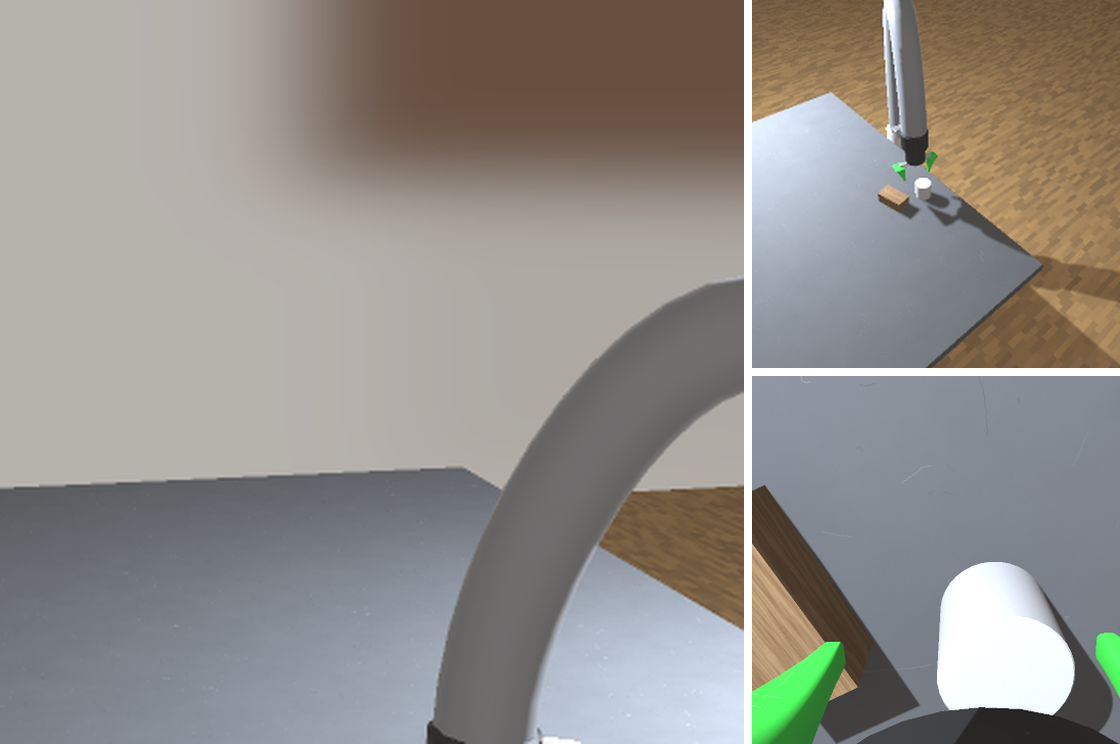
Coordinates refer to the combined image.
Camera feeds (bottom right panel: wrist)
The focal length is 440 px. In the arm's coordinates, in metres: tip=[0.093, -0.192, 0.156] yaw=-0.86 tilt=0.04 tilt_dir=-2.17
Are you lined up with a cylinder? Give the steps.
Cylinder: at (1002, 643)
Going straight down, the gripper lands at: (964, 566)
Offset right in the image ≈ 0.011 m
Offset up in the image ≈ -0.008 m
Image right, in the arm's axes = (cos(yaw), sin(yaw)) = (cos(-0.86), sin(-0.86)) = (0.652, -0.758)
Image up, in the arm's axes = (-sin(yaw), cos(yaw)) = (0.758, 0.652)
Move = offset right × image right + offset up × image up = 0.011 × (0.652, -0.758) + (-0.008) × (0.758, 0.652) = (0.001, -0.014) m
Target = tip + move = (0.093, -0.192) + (0.001, -0.014) = (0.094, -0.206) m
Distance to move = √(0.001² + (-0.014)²) = 0.014 m
Lined up (within 0.02 m)? 0.014 < 0.02, so yes
